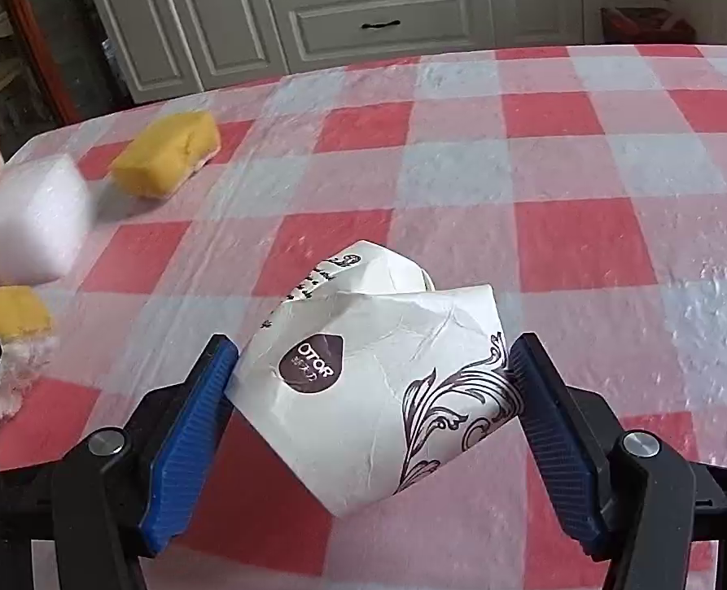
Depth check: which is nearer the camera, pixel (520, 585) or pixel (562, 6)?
pixel (520, 585)

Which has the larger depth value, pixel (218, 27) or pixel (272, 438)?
pixel (218, 27)

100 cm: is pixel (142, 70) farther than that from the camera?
Yes.

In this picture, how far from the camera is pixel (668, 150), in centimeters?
23

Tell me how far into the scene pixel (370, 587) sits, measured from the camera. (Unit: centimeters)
13

